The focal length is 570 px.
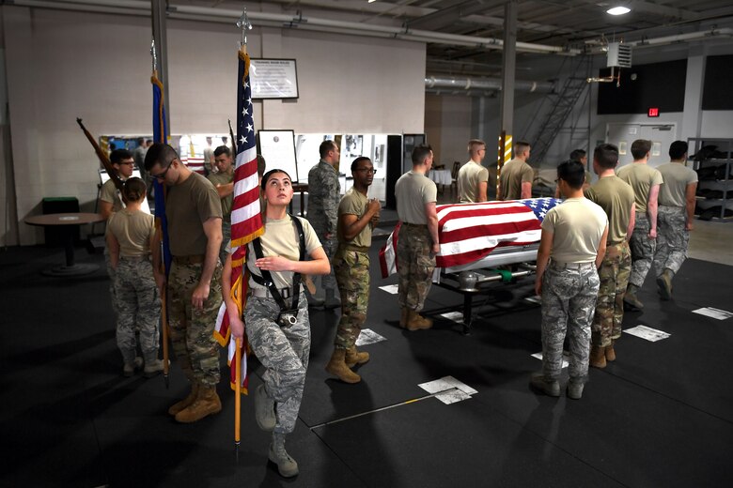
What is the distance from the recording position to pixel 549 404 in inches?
148

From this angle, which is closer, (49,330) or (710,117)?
(49,330)

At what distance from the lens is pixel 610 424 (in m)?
3.47

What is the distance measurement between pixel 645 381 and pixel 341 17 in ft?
29.7

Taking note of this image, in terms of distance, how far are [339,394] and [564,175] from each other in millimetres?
2045

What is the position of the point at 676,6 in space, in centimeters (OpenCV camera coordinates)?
(585, -450, 1083)

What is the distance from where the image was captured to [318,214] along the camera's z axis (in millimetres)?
5598

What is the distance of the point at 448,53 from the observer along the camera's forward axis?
1594 cm

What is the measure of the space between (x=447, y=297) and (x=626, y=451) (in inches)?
123

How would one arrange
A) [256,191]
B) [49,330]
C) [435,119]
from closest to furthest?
1. [256,191]
2. [49,330]
3. [435,119]

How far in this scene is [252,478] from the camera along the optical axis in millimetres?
2904

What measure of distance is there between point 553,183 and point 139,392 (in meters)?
12.0

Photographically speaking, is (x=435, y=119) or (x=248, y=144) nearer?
(x=248, y=144)

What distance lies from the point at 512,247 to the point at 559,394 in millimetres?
1854

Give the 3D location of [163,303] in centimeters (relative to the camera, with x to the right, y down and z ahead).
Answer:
(-126, 37, 358)

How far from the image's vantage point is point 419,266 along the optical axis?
4902mm

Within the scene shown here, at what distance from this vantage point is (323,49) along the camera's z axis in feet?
35.5

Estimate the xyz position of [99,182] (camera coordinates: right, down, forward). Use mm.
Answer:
(-4355, -1003, 9344)

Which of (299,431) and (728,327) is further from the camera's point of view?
(728,327)

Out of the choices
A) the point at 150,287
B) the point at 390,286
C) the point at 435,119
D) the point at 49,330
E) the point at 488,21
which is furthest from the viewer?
the point at 435,119

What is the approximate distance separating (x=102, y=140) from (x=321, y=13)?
4.59 m

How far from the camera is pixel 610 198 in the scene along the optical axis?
4.12m

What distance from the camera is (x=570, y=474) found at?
2951mm
